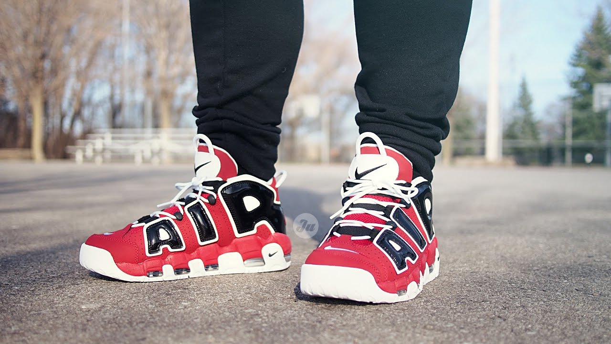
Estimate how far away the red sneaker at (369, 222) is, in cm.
93.2
